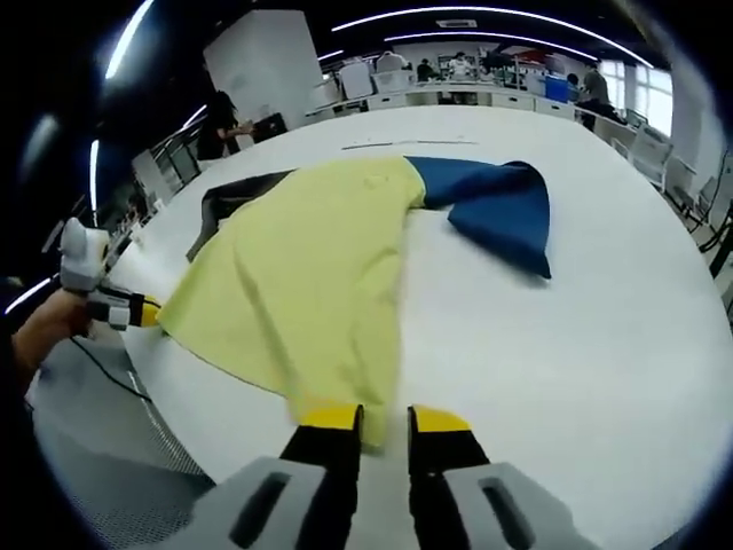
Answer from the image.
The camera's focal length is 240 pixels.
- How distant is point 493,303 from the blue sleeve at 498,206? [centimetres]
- Looks like 12.0 cm.
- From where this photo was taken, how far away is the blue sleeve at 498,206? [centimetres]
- 21.5 cm or so.
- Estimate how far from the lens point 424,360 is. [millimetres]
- About 141 mm.
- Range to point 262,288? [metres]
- I'd say 0.212 m.
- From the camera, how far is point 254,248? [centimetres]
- That's 26.1 cm.
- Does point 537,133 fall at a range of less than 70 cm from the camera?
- yes
